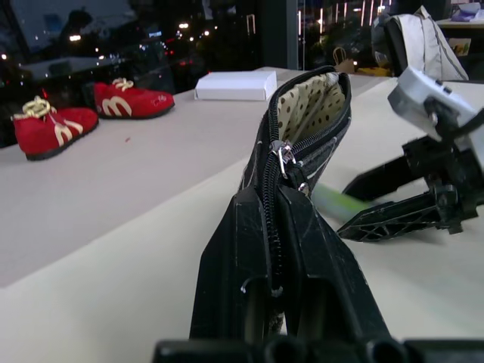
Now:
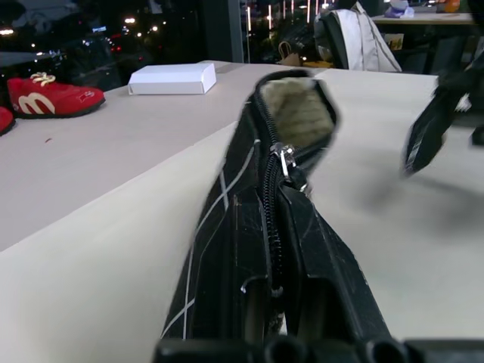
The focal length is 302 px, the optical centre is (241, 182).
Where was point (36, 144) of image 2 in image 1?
[114, 146]
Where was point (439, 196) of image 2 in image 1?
out of view
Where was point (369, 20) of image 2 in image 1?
[434, 24]
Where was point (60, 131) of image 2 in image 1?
[133, 134]
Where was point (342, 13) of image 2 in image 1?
[404, 19]
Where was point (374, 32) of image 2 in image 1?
[439, 38]
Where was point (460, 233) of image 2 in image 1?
out of view
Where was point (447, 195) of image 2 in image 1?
out of view
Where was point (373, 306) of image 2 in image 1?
on the gripper
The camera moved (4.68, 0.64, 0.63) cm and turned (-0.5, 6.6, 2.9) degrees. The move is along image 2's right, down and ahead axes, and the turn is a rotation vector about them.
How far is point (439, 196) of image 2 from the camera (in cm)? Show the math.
Same point in image 1: out of view, so can't triangulate
Estimated depth ≈ 25.6 cm
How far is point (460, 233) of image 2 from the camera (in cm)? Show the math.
Same point in image 1: out of view, so can't triangulate
Estimated depth ≈ 22.0 cm
